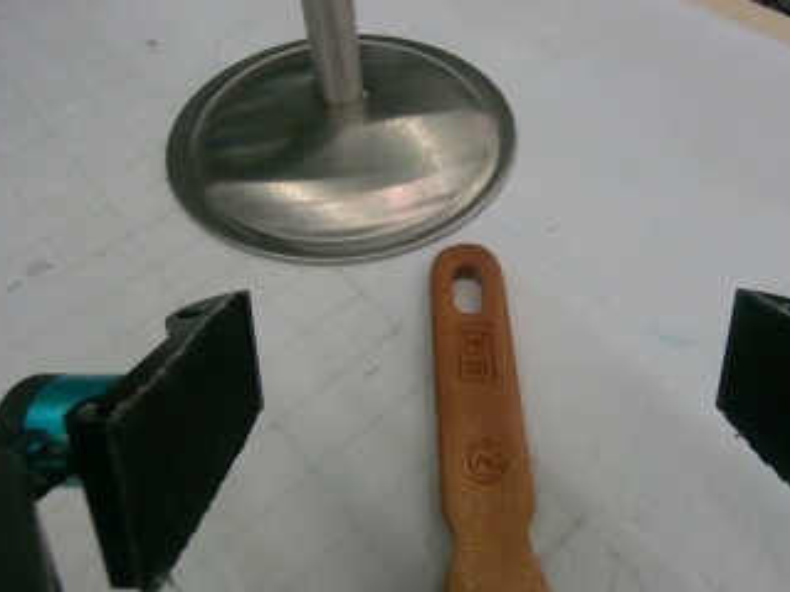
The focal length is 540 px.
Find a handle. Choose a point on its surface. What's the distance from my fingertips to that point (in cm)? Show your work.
Where the fingertips would meet: pixel (474, 326), depth ≈ 11.2 cm
Handle: pixel (485, 460), depth ≈ 14.4 cm
Ahead = object depth - fingertip depth = 14.4 - 11.2 = 3.2 cm
Right of the fingertips ≈ 0.6 cm
Down from the fingertips ≈ 3.8 cm
Distance = √(ahead² + right² + down²) = √(3.2² + 0.6² + 3.8²) = 5.0 cm
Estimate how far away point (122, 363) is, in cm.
16.6
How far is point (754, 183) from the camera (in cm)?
21.6
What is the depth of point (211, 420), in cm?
7.6
